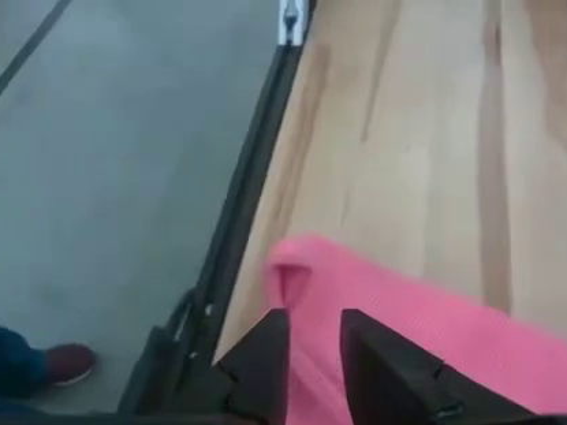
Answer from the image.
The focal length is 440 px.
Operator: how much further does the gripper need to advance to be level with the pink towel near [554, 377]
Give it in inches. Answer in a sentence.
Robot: Along the tool axis, the pink towel near [554, 377] sits beyond the tool tip by 2.6 in.
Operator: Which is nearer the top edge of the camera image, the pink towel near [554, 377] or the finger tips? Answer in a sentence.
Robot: The finger tips are closer to the top edge than the pink towel near [554, 377].
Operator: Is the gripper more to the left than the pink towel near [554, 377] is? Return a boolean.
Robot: True
